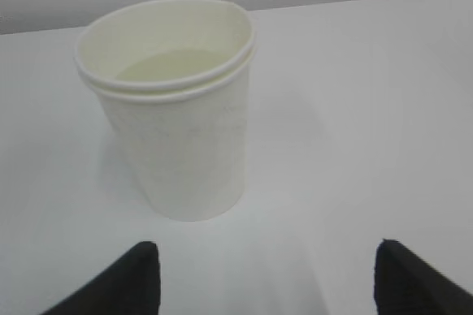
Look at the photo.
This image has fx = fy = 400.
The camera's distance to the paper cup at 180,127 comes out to fifteen centimetres.
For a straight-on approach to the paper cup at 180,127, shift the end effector three centimetres left and three centimetres up.
